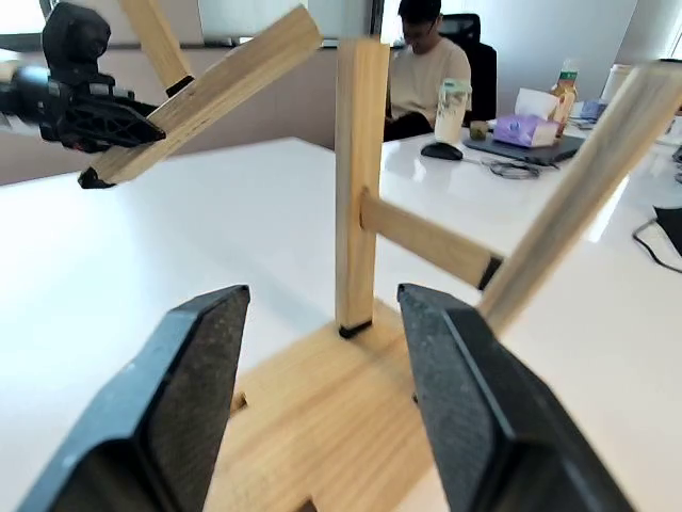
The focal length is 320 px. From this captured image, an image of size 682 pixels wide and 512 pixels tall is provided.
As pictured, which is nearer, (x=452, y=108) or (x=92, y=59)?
(x=92, y=59)

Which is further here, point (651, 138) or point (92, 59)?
point (92, 59)

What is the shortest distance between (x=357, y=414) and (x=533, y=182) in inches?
27.07

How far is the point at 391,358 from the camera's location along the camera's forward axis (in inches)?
10.70

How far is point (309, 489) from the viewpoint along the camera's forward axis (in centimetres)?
19.4

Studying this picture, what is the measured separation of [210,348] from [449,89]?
93.9 cm

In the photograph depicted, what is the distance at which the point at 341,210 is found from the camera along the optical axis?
9.41 inches

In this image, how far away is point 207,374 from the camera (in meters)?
0.07

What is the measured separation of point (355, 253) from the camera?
0.822ft

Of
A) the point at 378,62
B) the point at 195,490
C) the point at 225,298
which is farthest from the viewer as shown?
the point at 378,62

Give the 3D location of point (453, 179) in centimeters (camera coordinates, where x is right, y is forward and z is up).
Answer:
(26.1, 71.7, 20.9)

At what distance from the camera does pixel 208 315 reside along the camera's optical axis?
0.07m

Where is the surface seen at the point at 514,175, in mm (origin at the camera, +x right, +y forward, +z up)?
(403, 732, 223)

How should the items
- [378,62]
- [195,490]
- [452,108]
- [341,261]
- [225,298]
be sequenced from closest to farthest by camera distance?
[195,490], [225,298], [378,62], [341,261], [452,108]

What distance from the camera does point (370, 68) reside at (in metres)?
0.19

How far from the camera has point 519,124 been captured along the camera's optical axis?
0.84m

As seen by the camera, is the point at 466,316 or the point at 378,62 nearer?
the point at 466,316

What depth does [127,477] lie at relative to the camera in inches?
2.12

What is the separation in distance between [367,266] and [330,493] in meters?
0.16

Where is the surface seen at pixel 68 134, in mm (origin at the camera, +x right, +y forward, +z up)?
(-204, 246, 107)

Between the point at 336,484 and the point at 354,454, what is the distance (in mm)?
21

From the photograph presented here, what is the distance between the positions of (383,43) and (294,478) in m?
0.26
